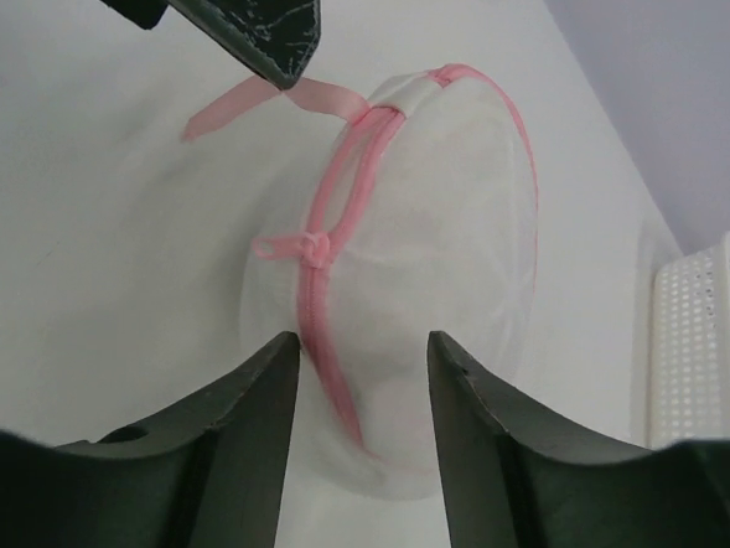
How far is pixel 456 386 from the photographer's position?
10.6 cm

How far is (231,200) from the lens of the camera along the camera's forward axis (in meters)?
0.23

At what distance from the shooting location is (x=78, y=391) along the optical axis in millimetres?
178

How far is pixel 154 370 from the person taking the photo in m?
0.20

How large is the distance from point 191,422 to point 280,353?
4.4cm

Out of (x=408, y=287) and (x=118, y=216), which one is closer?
(x=408, y=287)

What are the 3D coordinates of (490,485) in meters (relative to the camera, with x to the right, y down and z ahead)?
(0.020, 0.033, 0.076)

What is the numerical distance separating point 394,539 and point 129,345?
169 millimetres

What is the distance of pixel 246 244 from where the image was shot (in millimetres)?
235

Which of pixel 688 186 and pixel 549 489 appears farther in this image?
pixel 688 186

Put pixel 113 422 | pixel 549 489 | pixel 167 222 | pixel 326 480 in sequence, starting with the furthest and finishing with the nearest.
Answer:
1. pixel 326 480
2. pixel 167 222
3. pixel 113 422
4. pixel 549 489

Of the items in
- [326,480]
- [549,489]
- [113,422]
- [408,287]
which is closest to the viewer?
[549,489]

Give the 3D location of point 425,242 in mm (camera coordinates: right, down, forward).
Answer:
(21, -11, 165)

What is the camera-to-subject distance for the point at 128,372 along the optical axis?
7.49 inches

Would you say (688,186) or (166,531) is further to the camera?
(688,186)

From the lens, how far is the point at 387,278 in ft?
0.51

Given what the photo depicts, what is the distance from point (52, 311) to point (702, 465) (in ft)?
0.66

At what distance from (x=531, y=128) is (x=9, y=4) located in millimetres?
402

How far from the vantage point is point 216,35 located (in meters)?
0.08

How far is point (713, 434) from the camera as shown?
0.43 m

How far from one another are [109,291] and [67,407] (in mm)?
45

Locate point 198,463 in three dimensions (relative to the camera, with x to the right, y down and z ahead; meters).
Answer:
(-0.022, 0.025, 0.065)

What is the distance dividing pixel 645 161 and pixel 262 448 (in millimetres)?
720
